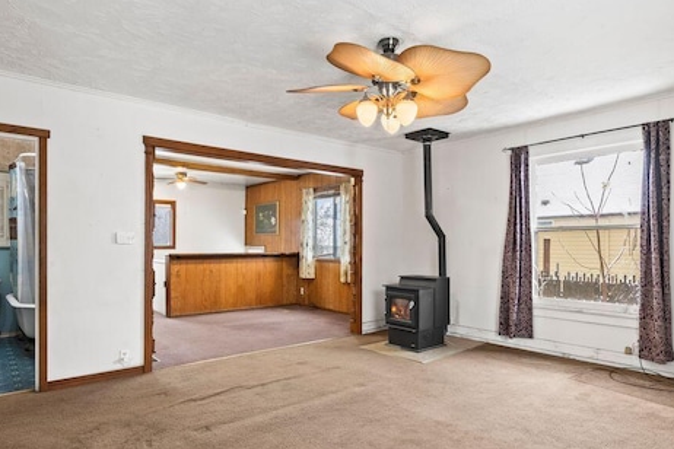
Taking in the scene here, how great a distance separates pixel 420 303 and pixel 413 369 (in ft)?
2.77

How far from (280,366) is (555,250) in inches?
124

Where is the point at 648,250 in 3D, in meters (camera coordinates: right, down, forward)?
(2.79, 0.23, 3.95)

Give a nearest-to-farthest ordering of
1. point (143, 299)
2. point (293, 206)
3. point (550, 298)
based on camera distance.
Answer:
point (143, 299)
point (550, 298)
point (293, 206)

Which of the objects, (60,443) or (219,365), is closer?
(60,443)

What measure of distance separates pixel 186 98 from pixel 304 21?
5.95 ft

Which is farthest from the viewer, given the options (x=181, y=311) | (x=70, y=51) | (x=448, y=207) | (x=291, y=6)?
(x=181, y=311)

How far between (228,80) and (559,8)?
2345 millimetres

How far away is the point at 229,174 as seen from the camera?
8141 mm

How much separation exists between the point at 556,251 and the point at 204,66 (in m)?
3.93

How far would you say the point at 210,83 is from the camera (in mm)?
3636

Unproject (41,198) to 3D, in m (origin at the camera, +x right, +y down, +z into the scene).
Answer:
(-2.31, -0.19, 3.54)

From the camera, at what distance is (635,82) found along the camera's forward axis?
11.8 feet

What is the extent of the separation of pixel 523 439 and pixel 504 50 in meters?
2.48

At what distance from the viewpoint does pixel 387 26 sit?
2.64m

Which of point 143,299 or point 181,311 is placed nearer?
point 143,299

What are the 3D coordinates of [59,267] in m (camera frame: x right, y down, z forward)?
(-2.22, 0.35, 3.60)

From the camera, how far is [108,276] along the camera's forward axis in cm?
385

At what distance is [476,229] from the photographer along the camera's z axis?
17.7 ft

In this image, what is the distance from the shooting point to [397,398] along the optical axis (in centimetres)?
331

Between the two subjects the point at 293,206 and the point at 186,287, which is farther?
the point at 293,206

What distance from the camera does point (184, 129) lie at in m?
4.33

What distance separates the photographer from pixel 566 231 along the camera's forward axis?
185 inches
